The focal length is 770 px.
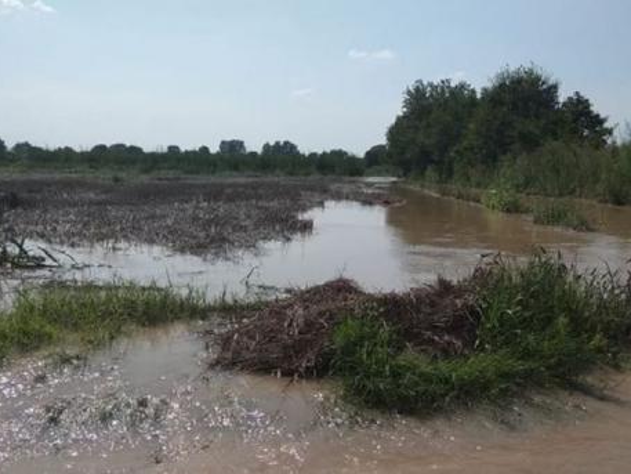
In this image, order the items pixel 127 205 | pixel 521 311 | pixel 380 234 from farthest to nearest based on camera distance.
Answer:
1. pixel 127 205
2. pixel 380 234
3. pixel 521 311

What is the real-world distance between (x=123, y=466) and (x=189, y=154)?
7644 centimetres

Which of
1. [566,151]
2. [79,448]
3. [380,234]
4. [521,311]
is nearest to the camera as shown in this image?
[79,448]

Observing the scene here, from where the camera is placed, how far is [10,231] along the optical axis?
11582 mm

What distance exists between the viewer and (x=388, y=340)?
5.39 meters

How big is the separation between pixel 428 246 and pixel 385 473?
1016 cm

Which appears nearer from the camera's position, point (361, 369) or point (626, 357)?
point (361, 369)

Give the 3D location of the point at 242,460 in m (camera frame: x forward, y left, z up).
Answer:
(4.19, 0.39, -1.20)

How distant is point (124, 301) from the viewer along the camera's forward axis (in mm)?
6842

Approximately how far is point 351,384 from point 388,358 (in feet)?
1.02

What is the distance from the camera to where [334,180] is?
2463 inches

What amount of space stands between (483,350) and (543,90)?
3910 cm

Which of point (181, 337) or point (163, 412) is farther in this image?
point (181, 337)

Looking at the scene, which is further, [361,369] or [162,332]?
[162,332]

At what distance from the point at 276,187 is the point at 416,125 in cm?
2302

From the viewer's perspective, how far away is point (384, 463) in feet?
13.8

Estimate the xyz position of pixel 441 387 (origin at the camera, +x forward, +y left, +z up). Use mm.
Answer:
(4896, -800, -958)

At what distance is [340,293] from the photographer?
6.31 metres

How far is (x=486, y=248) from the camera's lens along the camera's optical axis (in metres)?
13.7

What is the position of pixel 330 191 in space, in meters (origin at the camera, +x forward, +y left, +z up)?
(39.20, -0.78, 2.31)

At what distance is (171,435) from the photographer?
4.46m

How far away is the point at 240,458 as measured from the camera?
423 cm

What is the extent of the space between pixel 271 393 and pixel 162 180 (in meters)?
43.5
